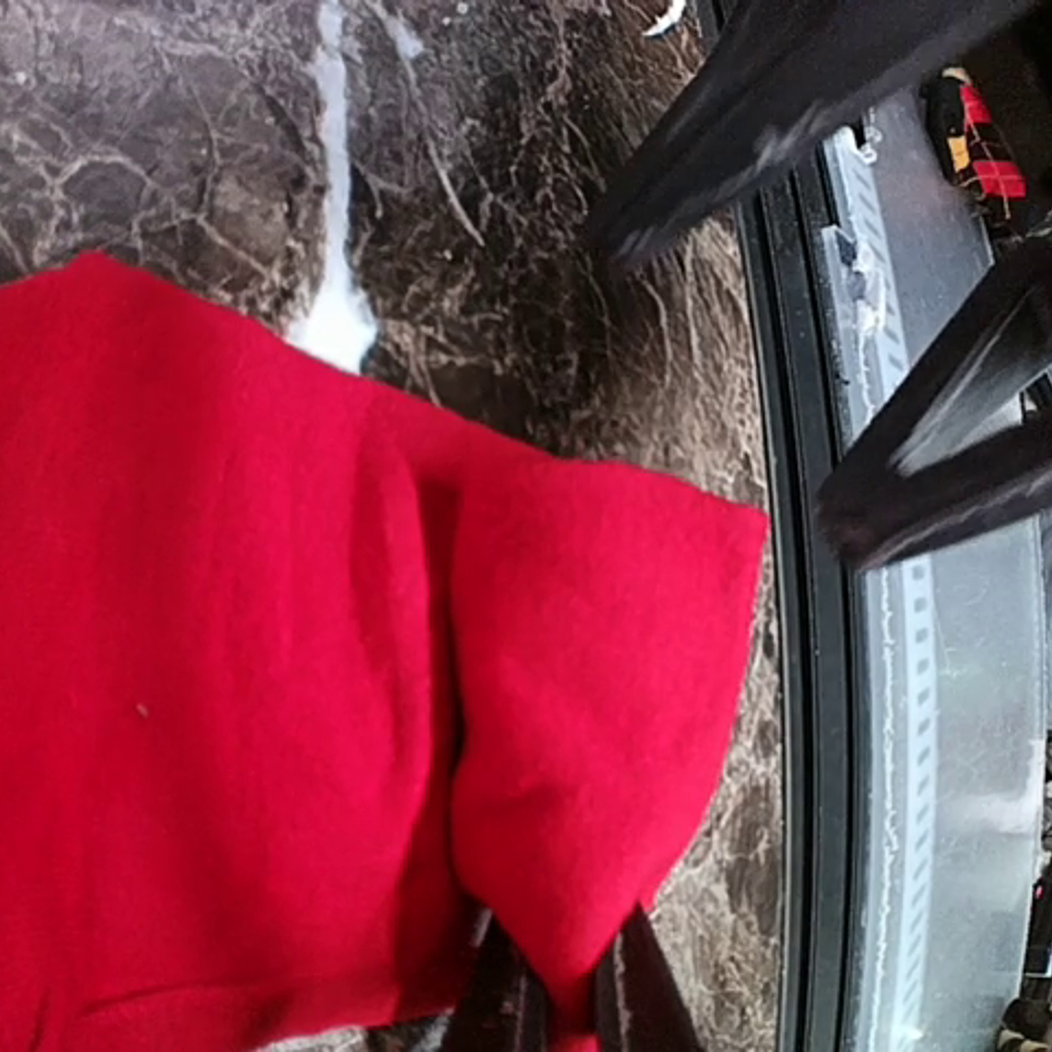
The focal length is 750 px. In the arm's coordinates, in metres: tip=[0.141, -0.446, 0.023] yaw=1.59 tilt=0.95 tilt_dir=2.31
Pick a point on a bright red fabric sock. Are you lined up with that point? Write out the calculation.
Bright red fabric sock: at (270, 667)
Where the gripper would land, going straight down: (536, 911)
Error right in the image ≈ -0.038 m
Error up in the image ≈ 0.035 m
Image right, in the arm's axes = (cos(yaw), sin(yaw)) = (cos(1.59), sin(1.59)) = (-0.019, 1.000)
Image up, in the arm's axes = (-sin(yaw), cos(yaw)) = (-1.000, -0.019)
Move = error right * image right + error up * image up = -0.038 * (-0.019, 1.000) + 0.035 * (-1.000, -0.019) = (-0.034, -0.039) m
New position = tip + move = (0.141, -0.446) + (-0.034, -0.039) = (0.107, -0.485) m
Length of the move = sqrt((-0.034)^2 + (-0.039)^2) = 0.052 m
Lined up (within 0.02 m)? 0.052 >= 0.02, so no
